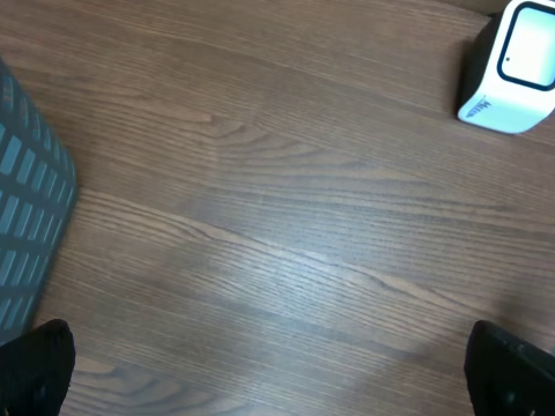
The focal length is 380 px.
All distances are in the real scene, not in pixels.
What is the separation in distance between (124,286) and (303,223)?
0.199 meters

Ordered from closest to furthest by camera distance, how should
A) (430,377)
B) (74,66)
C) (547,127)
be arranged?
(430,377) → (74,66) → (547,127)

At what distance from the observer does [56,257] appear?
37.5 centimetres

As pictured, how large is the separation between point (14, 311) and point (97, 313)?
7.7cm

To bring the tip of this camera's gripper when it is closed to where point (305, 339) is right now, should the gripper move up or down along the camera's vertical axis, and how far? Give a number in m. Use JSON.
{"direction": "down", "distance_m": 0.101}

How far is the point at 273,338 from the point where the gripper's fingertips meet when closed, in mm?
306

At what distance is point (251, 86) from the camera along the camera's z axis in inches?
17.42

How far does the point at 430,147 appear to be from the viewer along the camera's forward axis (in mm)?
454

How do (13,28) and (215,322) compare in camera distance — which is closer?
(215,322)

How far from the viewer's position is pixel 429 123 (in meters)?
0.461

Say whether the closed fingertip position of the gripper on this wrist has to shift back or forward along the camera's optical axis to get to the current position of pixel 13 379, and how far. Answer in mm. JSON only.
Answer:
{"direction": "back", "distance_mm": 25}

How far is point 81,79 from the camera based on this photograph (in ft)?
1.374

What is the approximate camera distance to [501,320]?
0.418 meters

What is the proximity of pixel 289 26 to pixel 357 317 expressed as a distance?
355 millimetres

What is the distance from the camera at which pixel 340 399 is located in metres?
0.379

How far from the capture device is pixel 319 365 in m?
0.384

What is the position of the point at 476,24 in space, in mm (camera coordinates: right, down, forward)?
(263, -242, 501)

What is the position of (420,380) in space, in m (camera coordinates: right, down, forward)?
(0.148, 0.180, 0.393)

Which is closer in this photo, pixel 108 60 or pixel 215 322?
pixel 215 322

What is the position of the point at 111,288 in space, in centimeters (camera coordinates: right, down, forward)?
(-16.9, 8.2, 37.6)

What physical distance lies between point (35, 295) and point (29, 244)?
0.234 feet

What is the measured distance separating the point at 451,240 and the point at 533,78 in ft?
0.647

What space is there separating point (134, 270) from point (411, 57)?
1.369ft

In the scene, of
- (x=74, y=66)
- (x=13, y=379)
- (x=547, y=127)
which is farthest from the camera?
(x=547, y=127)

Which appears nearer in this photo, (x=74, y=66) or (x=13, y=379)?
(x=13, y=379)

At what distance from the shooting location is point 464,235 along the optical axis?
43.5 cm

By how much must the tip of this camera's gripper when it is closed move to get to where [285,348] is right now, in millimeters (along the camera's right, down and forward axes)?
(12, 110, 289)
